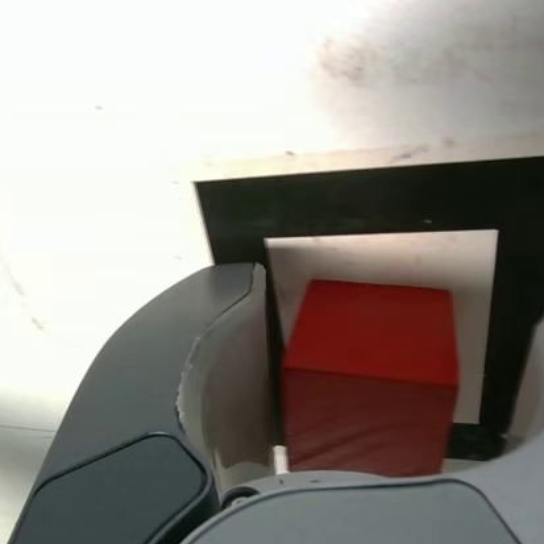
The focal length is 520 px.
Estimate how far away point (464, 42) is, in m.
0.109
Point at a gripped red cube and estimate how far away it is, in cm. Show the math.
Position in the image: (370, 369)
Edge pixels: (282, 373), (458, 385)
Size in pixels = √((458 - 282)² + (385 - 373)²) = 176 px
Physical size ≈ 4.0 cm
Distance = focal length × physical size / size in pixels = 520 × 4.0 / 176 = 11.8 cm
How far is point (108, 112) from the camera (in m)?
0.138
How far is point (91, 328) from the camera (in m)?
0.188
